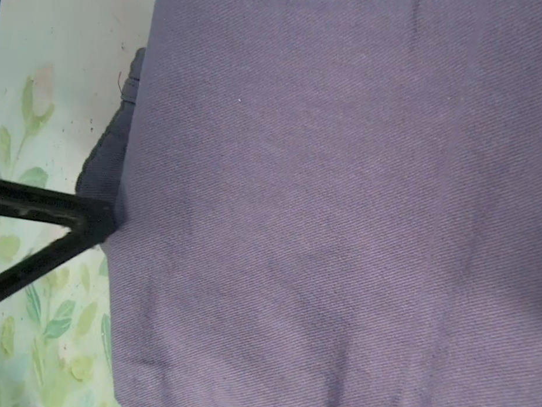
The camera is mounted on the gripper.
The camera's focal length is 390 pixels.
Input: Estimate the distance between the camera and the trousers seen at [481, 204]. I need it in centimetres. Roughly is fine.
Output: About 15 cm.
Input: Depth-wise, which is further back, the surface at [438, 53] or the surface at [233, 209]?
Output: The surface at [233, 209].
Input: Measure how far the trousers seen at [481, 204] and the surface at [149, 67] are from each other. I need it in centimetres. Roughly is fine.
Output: About 18 cm.
